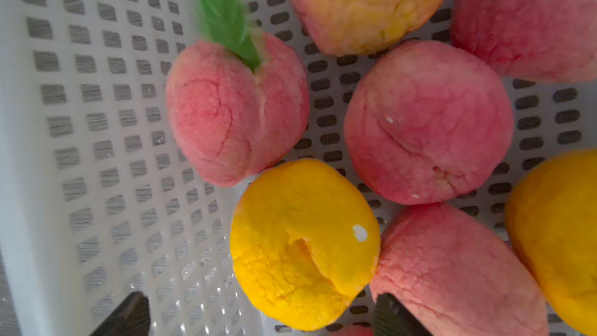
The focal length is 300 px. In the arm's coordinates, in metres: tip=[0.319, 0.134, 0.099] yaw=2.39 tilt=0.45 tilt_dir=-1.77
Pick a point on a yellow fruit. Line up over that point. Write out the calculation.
Yellow fruit: pixel (304, 242)
Where the gripper would land: (286, 267)
Error right in the picture ≈ 0.006 m
Error up in the picture ≈ 0.010 m
Picture right, in the arm's axes = (cos(yaw), sin(yaw)) = (cos(2.39), sin(2.39)) = (-0.731, 0.683)
Picture up, in the arm's axes = (-sin(yaw), cos(yaw)) = (-0.683, -0.731)
Move = error right * picture right + error up * picture up = 0.006 * (-0.731, 0.683) + 0.010 * (-0.683, -0.731) = (-0.011, -0.003) m
Target = tip + move = (0.319, 0.134) + (-0.011, -0.003) = (0.308, 0.131) m
Distance to move = sqrt((-0.011)^2 + (-0.003)^2) = 0.011 m
Already lined up (within 0.02 m)? 0.011 < 0.02, so yes
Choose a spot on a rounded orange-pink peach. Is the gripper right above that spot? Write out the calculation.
Rounded orange-pink peach: pixel (448, 268)
Where the gripper would land: (286, 267)
Error right in the picture ≈ 0.062 m
Error up in the picture ≈ 0.001 m
Picture right, in the arm's axes = (cos(yaw), sin(yaw)) = (cos(2.39), sin(2.39)) = (-0.731, 0.683)
Picture up, in the arm's axes = (-sin(yaw), cos(yaw)) = (-0.683, -0.731)
Move = error right * picture right + error up * picture up = 0.062 * (-0.731, 0.683) + 0.001 * (-0.683, -0.731) = (-0.046, 0.042) m
Target = tip + move = (0.319, 0.134) + (-0.046, 0.042) = (0.273, 0.176) m
Distance to move = sqrt((-0.046)^2 + 0.042^2) = 0.062 m
Lined up (within 0.02 m)? 0.062 >= 0.02, so no
